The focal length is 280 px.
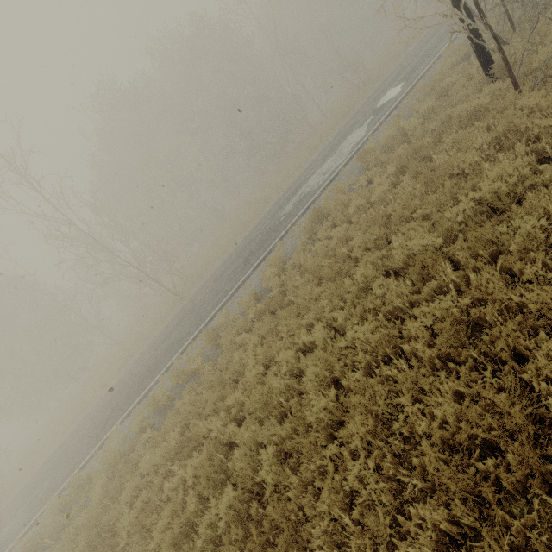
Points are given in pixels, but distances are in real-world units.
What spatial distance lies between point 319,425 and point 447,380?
205cm

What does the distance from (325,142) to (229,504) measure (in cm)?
2215

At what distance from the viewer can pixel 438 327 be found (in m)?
3.90

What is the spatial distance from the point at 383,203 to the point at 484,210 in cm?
301

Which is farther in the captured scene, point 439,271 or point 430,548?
point 439,271

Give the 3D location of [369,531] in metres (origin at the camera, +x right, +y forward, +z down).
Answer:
(1.10, 3.25, 3.01)

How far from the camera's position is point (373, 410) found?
12.9 feet

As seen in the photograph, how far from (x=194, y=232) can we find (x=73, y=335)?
57.6 feet

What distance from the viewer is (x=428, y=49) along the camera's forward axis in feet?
53.3

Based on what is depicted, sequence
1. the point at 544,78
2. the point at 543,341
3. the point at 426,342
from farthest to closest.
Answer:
1. the point at 544,78
2. the point at 426,342
3. the point at 543,341

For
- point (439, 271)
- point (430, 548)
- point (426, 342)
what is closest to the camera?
point (430, 548)

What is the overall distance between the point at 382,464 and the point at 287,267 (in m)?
6.84

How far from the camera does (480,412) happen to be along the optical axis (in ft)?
9.87

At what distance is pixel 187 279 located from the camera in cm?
2545

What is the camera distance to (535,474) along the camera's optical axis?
2387mm

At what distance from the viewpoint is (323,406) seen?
4.25m

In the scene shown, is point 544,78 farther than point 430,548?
Yes

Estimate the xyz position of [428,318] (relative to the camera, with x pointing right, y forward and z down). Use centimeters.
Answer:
(233, 422, 65)

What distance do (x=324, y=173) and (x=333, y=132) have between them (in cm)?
1002

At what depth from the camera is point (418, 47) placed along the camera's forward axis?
18859mm

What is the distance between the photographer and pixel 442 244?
17.0ft

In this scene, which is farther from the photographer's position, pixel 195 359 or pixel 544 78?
pixel 195 359
